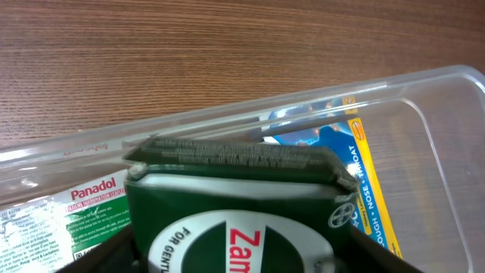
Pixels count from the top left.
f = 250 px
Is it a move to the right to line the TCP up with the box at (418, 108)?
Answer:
yes
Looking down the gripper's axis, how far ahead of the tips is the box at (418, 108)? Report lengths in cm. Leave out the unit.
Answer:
16.0
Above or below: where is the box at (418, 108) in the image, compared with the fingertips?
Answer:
above
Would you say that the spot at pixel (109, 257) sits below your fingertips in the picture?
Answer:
yes
